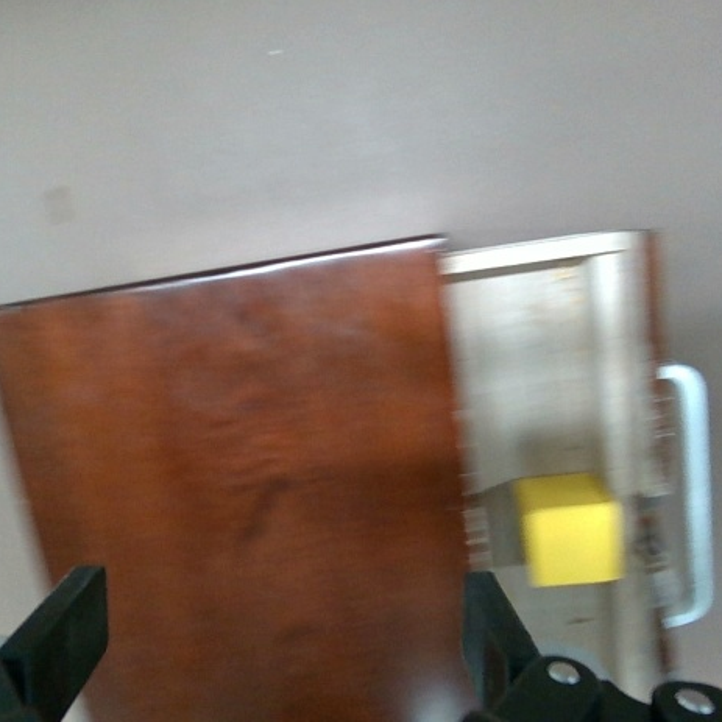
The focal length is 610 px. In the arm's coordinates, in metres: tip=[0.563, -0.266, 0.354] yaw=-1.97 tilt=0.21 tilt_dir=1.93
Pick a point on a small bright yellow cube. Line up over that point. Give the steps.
Small bright yellow cube: at (571, 515)
Going straight down, the gripper lands at: (349, 409)
Gap right in the image ≈ 0.122 m
Gap up in the image ≈ -0.073 m
Image right, in the arm's axes = (cos(yaw), sin(yaw)) = (cos(-1.97), sin(-1.97)) = (-0.389, -0.921)
Image up, in the arm's axes = (-sin(yaw), cos(yaw)) = (0.921, -0.389)
Move = gap right × image right + gap up × image up = 0.122 × (-0.389, -0.921) + (-0.073) × (0.921, -0.389) = (-0.115, -0.084) m
Goal = tip + move = (0.563, -0.266) + (-0.115, -0.084) = (0.448, -0.350) m
Length of the move = √((-0.115)² + (-0.084)²) = 0.142 m
Lined up before the move (within 0.02 m)? 0.142 ≥ 0.02, so no
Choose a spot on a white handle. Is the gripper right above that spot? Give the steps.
White handle: at (688, 382)
Going straight down, the gripper lands at: (349, 409)
Gap right in the image ≈ 0.197 m
Gap up in the image ≈ -0.007 m (as if seen from straight overhead; perspective puts the point's pixel above the landing spot)
Image right, in the arm's axes = (cos(yaw), sin(yaw)) = (cos(-1.97), sin(-1.97)) = (-0.389, -0.921)
Image up, in the arm's axes = (-sin(yaw), cos(yaw)) = (0.921, -0.389)
Move = gap right × image right + gap up × image up = 0.197 × (-0.389, -0.921) + (-0.007) × (0.921, -0.389) = (-0.083, -0.179) m
Goal = tip + move = (0.563, -0.266) + (-0.083, -0.179) = (0.480, -0.445) m
Length of the move = √((-0.083)² + (-0.179)²) = 0.197 m
Lined up (within 0.02 m)? 0.197 ≥ 0.02, so no
